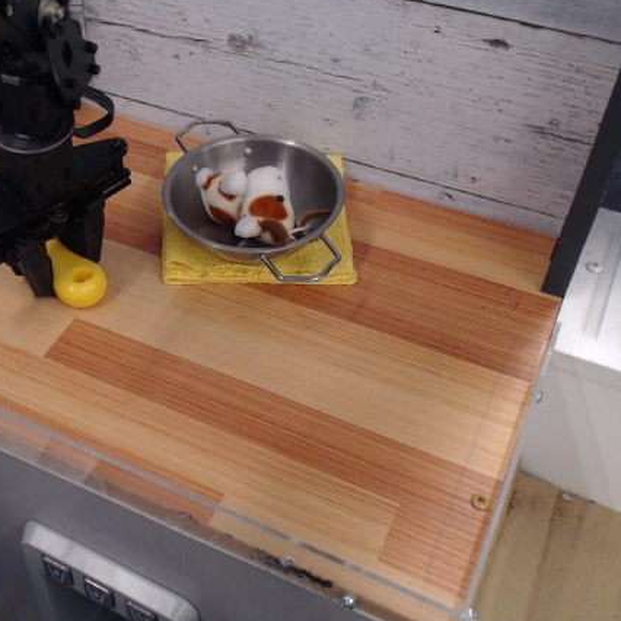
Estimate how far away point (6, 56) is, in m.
0.383
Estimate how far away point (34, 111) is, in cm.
38.8
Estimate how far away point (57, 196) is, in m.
0.437
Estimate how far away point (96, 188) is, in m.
0.463
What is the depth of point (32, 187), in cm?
42.0
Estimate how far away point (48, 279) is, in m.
0.469
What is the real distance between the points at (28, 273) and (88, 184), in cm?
5.5
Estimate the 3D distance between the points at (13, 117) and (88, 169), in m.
0.065
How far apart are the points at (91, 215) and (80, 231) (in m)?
0.020
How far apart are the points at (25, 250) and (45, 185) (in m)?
0.036
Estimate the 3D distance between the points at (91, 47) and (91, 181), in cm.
8.2
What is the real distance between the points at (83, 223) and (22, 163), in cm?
6.7
